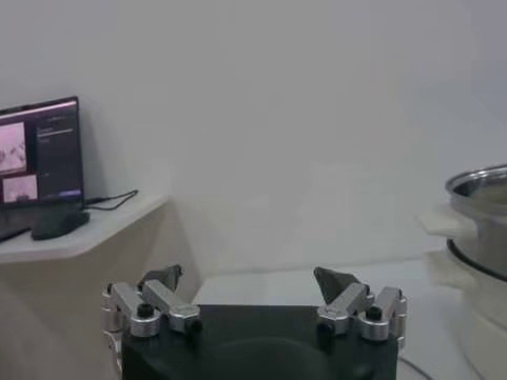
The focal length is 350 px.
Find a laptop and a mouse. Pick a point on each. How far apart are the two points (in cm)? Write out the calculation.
Laptop: at (19, 152), depth ~ 82.7 cm
Mouse: at (59, 222), depth ~ 55.5 cm
Difference across the image ~ 27.6 cm
Depth difference = 82.7 - 55.5 = 27.2 cm
Straight-line distance = sqrt(difference across the image**2 + depth difference**2) = sqrt(27.6**2 + 27.2**2) = 38.8 cm
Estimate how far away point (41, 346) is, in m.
0.972
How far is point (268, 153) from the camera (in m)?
0.760
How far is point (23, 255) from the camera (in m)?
0.501
